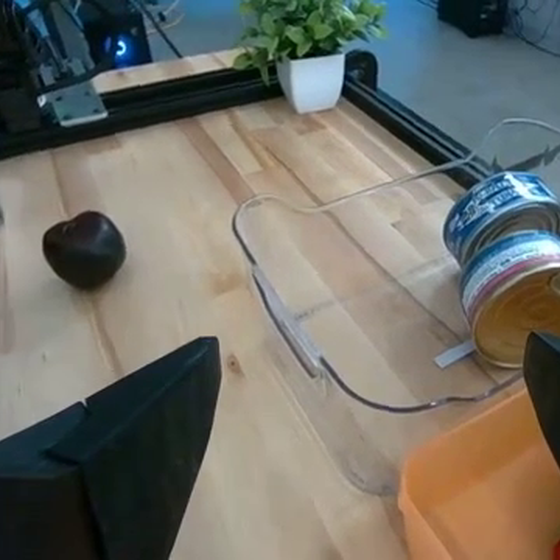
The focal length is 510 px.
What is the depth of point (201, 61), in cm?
71.3
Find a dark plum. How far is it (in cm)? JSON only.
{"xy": [83, 251], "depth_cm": 36.4}
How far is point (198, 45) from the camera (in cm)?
289.8
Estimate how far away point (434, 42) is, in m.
3.232
